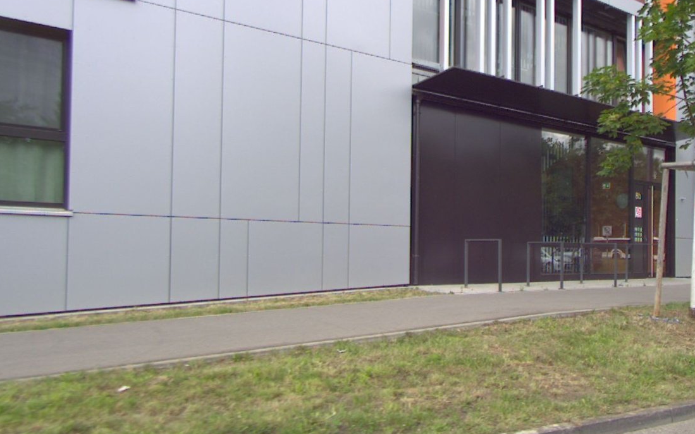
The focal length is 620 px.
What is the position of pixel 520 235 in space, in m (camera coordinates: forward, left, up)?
(12.74, -3.64, -0.36)

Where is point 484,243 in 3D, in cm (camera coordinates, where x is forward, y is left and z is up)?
(1220, -275, -50)

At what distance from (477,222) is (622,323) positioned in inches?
205

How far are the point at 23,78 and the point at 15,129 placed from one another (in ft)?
2.19

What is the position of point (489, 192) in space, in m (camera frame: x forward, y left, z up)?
(12.30, -2.87, 0.47)

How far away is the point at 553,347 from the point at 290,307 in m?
3.57

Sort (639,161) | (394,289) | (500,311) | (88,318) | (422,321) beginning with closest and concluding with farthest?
(422,321), (500,311), (88,318), (394,289), (639,161)

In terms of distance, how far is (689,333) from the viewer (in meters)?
6.89

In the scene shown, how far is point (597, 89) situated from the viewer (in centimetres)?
779

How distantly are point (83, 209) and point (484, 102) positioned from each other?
735cm

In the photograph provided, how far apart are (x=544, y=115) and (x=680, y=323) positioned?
6744 mm

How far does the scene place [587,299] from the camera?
28.0ft

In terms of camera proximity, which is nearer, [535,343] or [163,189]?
[535,343]

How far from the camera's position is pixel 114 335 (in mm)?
6688

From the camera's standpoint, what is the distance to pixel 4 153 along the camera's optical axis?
333 inches

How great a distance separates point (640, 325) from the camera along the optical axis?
7.09 meters

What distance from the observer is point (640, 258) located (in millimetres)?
14879

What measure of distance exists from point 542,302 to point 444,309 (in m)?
1.49

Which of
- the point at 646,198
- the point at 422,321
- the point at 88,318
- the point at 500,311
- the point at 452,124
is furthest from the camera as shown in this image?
the point at 646,198

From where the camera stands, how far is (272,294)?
971cm

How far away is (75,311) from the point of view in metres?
8.47

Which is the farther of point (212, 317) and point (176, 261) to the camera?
point (176, 261)
